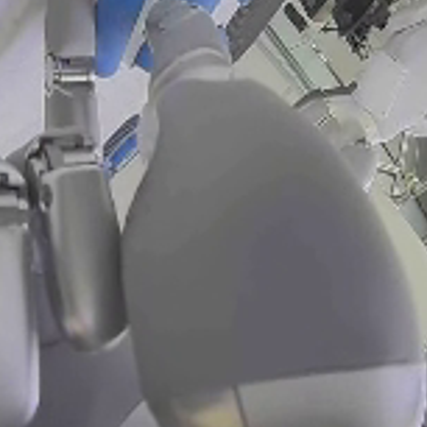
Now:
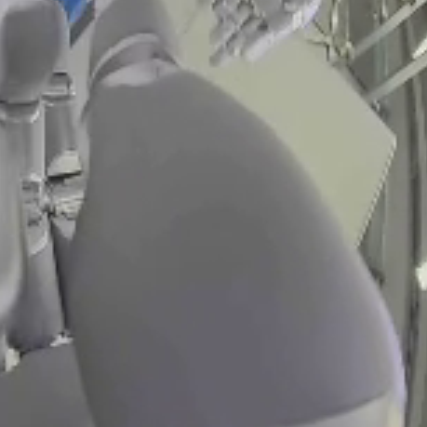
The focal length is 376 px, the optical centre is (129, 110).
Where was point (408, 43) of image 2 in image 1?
out of view
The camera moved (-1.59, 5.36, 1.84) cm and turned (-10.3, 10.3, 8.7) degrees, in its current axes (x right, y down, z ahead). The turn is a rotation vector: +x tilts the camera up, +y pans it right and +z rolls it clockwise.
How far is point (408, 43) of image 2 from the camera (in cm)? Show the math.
Same point in image 1: out of view, so can't triangulate
Depth by eye ~ 207.9 cm
